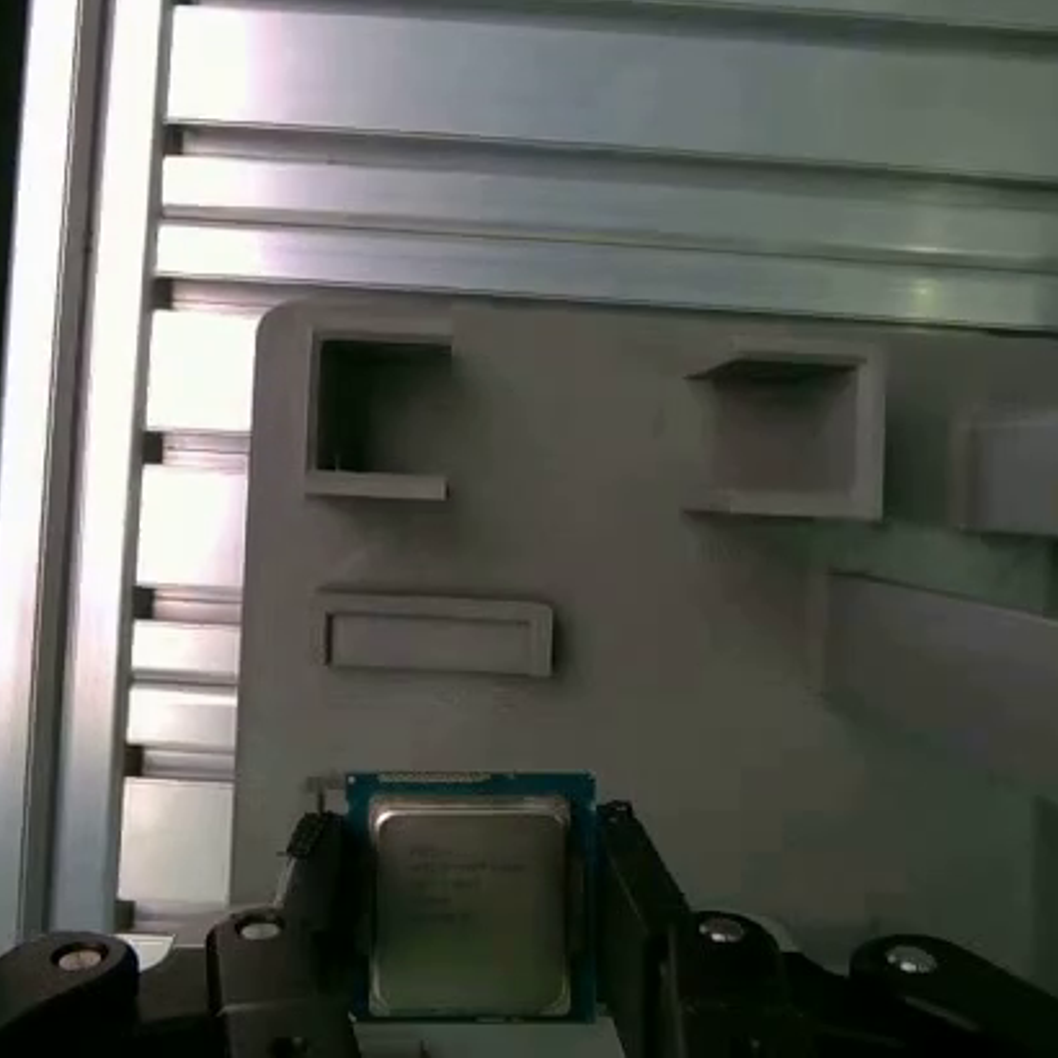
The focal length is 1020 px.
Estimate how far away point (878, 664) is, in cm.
22.6
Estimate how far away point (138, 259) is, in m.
0.26
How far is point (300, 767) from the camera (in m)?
0.25
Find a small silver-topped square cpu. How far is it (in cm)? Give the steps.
Pixel: (470, 940)
Endpoints: (375, 905), (566, 905)
Size in pixels = 566 − 375 = 191 px
Real size ≈ 2.7 cm
Depth = focal length × real size / size in pixels = 1020 × 2.7 / 191 = 14.4 cm
